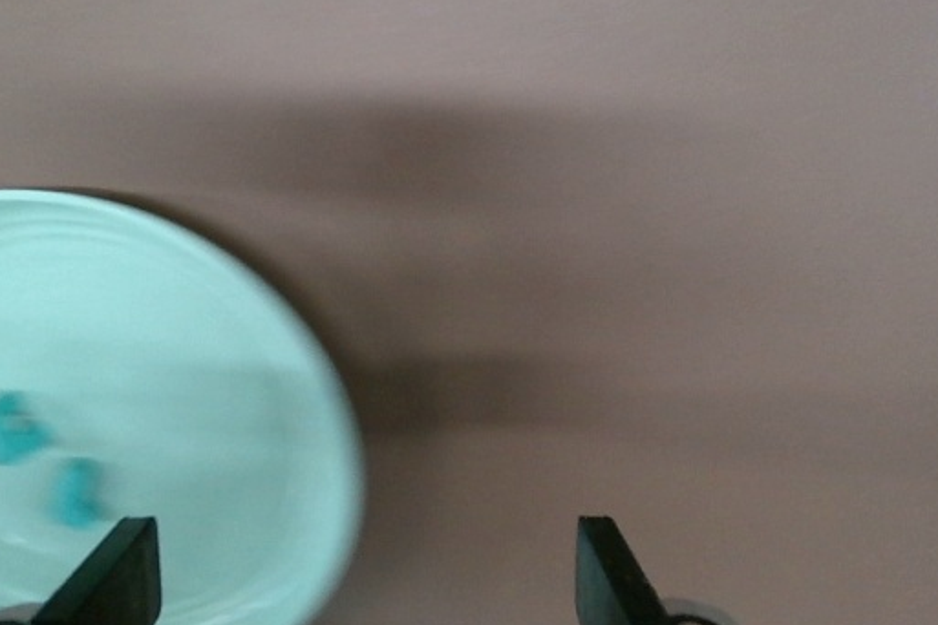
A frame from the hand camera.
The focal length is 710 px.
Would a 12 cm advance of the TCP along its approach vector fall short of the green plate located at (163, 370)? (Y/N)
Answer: N
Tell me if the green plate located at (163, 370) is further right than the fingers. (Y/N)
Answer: N
